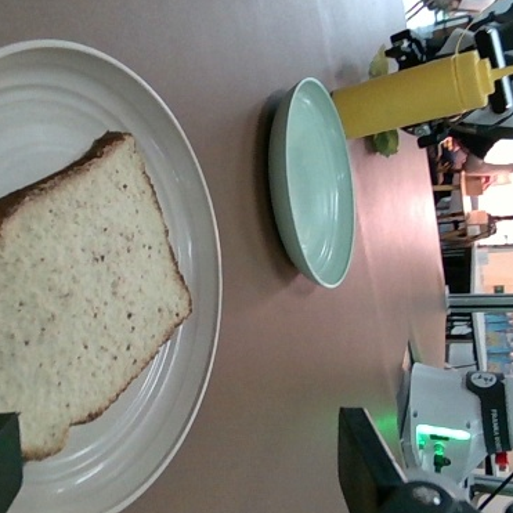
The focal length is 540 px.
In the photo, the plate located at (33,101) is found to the left of the gripper.
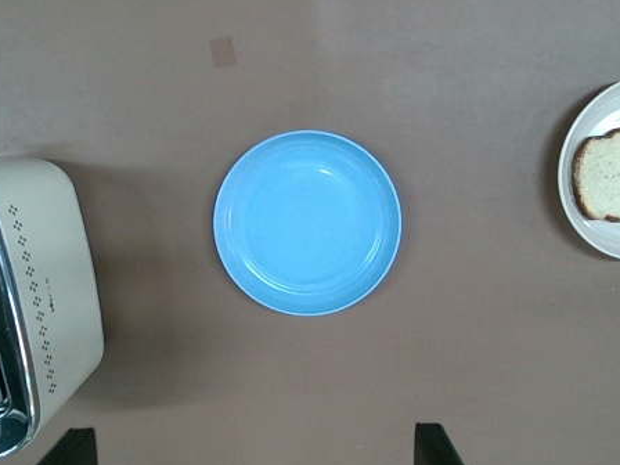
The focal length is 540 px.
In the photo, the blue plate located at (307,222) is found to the right of the gripper.
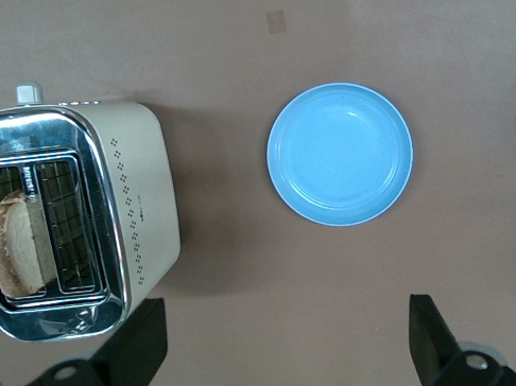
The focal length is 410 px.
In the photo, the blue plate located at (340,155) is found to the right of the gripper.
